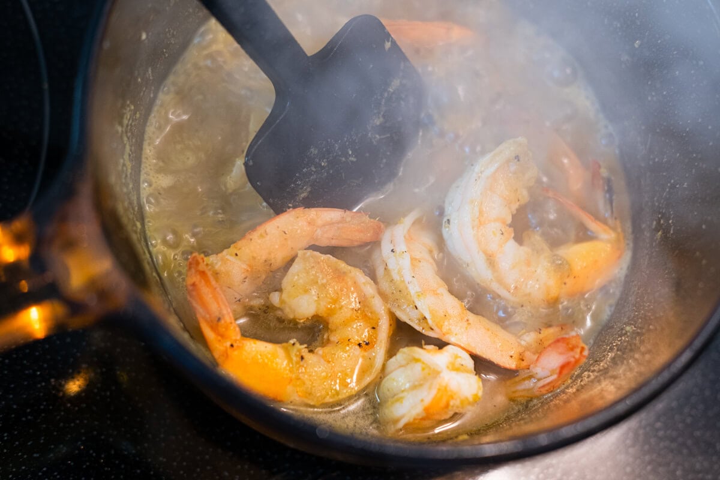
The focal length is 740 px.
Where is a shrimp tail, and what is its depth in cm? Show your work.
Location: (210, 306)
Endpoints: (191, 255), (224, 353)
Apparent size = √((224 − 191)² + (353 − 255)²) = 103 px
Physical size ≈ 2.6 cm
Depth = focal length × physical size ÷ apparent size = 740 × 2.6 ÷ 103 = 18.7 cm
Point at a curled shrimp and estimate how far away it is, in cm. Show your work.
Location: (453, 315)
Endpoints: (377, 255), (565, 380)
Apparent size = √((565 − 377)² + (380 − 255)²) = 226 px
Physical size ≈ 6.4 cm
Depth = focal length × physical size ÷ apparent size = 740 × 6.4 ÷ 226 = 21.0 cm
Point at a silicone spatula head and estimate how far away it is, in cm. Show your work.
Location: (338, 123)
Endpoints: (272, 208), (397, 47)
Apparent size = √((397 − 272)² + (208 − 47)²) = 204 px
Physical size ≈ 6.3 cm
Depth = focal length × physical size ÷ apparent size = 740 × 6.3 ÷ 204 = 22.9 cm
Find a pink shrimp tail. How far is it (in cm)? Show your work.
Location: (549, 368)
Endpoints: (510, 397), (582, 342)
Apparent size = √((582 − 510)² + (397 − 342)²) = 91 px
Physical size ≈ 2.5 cm
Depth = focal length × physical size ÷ apparent size = 740 × 2.5 ÷ 91 = 20.3 cm
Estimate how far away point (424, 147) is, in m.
0.251
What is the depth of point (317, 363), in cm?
19.7
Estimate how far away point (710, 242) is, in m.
0.220
